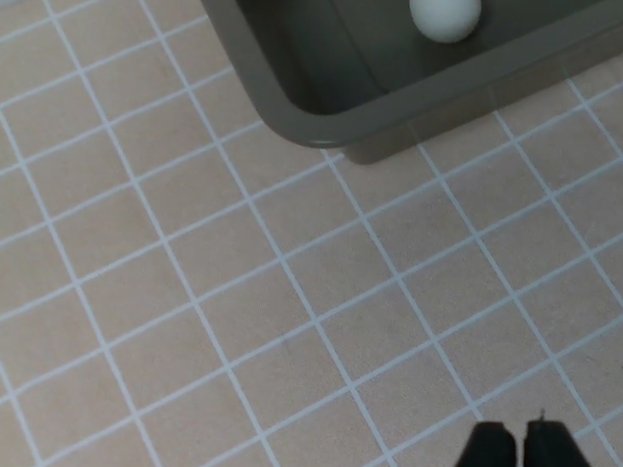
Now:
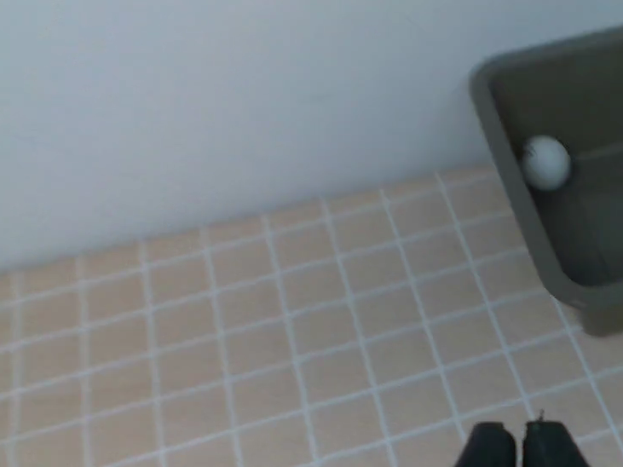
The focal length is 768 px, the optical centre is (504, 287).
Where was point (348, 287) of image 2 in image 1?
[20, 148]
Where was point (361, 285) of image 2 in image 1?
[39, 142]
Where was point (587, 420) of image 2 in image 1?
[366, 274]
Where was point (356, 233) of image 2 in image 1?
[18, 68]
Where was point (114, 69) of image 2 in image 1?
out of view
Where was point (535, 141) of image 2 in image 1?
out of view
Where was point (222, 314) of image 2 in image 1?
out of view
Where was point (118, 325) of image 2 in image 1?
out of view
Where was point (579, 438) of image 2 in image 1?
[358, 295]
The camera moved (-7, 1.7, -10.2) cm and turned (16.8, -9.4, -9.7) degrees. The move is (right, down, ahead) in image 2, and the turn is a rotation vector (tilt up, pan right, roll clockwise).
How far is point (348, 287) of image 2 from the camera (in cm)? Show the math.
In image 1: (20, 148)
Lens distortion: small
Without the rotation = (20, 148) rotated by (-16.8, 9.4, 9.7) degrees = (197, 315)
Shift in x = 197 − 348 = -151 px
Pixels from centre = 197 − 504 = -307 px
Depth = (focal length × move right − pixels from centre × move ahead) / shift = (768 × (-7) − (-307) × (-10.2)) / (-151) = (-5376 − 3131.4) / (-151) = -8507.4 / (-151) = 56.3 cm
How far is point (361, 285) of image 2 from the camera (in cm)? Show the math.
In image 1: (39, 142)
Lens distortion: small
Without the rotation = (39, 142) rotated by (-16.8, 9.4, 9.7) degrees = (215, 312)
Shift in x = 215 − 361 = -146 px
Pixels from centre = 215 − 504 = -289 px
Depth = (focal length × move right − pixels from centre × move ahead) / shift = (768 × (-7) − (-289) × (-10.2)) / (-146) = (-5376 − 2947.8) / (-146) = -8323.8 / (-146) = 57.0 cm
